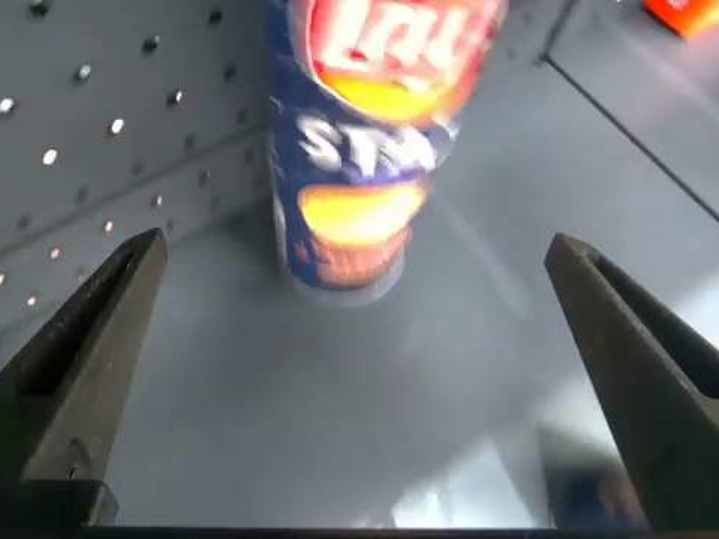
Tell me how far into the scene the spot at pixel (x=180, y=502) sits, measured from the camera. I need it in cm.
19.9 cm, roughly.
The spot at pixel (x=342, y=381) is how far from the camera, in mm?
That's 226 mm.
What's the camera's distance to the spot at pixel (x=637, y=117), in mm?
The camera is 314 mm from the spot at pixel (x=637, y=117).
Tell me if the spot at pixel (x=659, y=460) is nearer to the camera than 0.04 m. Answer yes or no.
No.
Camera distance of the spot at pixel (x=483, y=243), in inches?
That's 10.4 in.
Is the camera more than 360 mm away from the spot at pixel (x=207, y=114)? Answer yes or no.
No.
